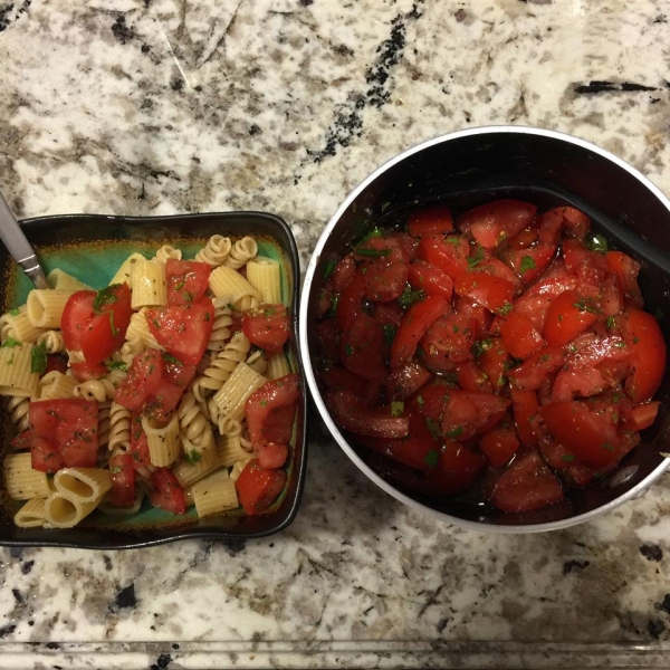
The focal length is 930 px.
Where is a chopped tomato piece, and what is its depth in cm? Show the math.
Position in the image: (643, 354)
Edges: (639, 309), (645, 401)
Size in pixels = √((645 - 639)² + (401 - 309)²) = 92 px
True size ≈ 4.6 cm
Depth = focal length × true size / size in pixels = 930 × 4.6 / 92 = 46.5 cm
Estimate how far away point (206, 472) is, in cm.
51.5
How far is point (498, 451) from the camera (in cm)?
47.7
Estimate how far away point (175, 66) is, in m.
0.58
